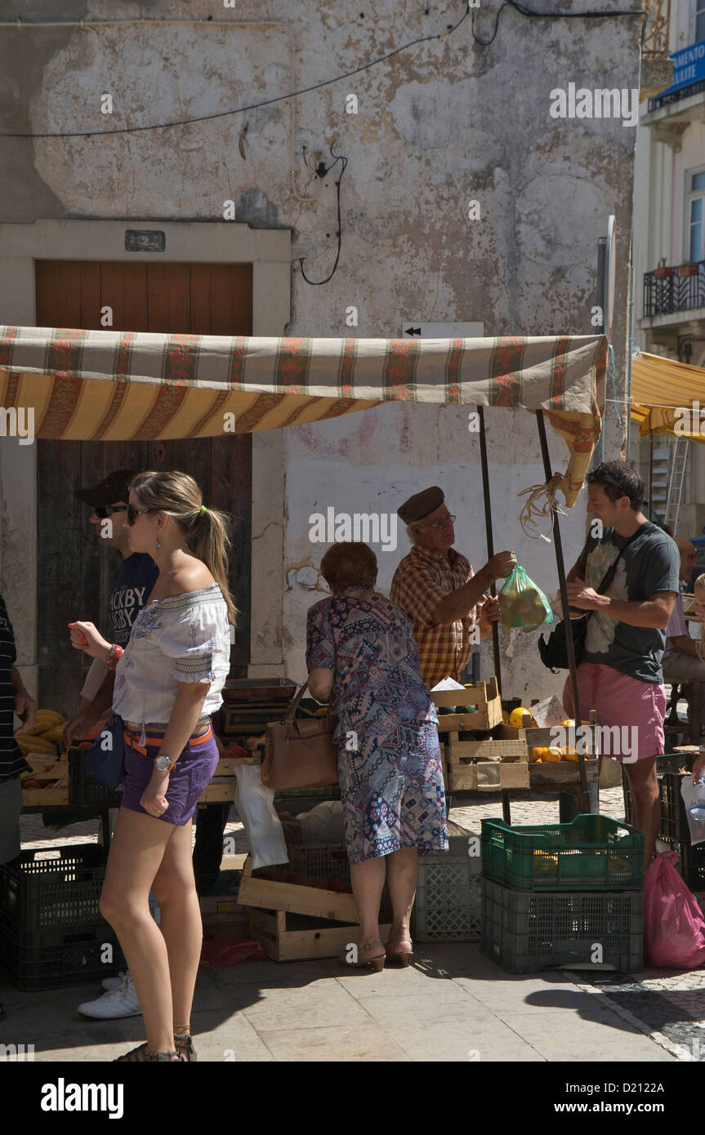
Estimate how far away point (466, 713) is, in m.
5.430
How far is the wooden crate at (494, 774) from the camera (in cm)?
536.7
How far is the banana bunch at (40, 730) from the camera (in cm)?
544.5
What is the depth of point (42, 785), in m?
4.902
